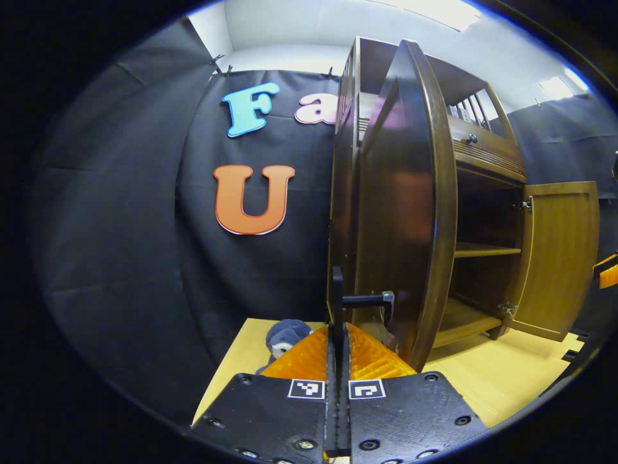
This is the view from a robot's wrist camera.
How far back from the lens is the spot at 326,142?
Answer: around 76.5 centimeters
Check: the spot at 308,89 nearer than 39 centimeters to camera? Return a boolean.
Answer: false
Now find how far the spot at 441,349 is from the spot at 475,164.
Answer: around 59.4 centimeters
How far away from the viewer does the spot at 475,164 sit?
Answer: around 32.5 centimeters
